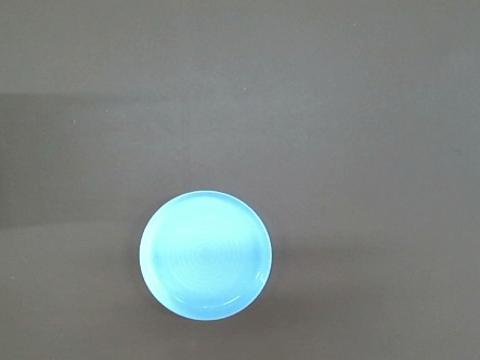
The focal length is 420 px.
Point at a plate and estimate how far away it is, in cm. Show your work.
Position in the image: (205, 246)
Endpoints: (139, 255), (271, 255)
Size in pixels = 271 - 139 = 132 px
Physical size: about 18.5 cm
Depth = focal length * physical size / size in pixels = 420 * 18.5 / 132 = 58.9 cm
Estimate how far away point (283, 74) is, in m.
0.560
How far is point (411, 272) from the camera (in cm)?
59.9
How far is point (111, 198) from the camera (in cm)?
59.5
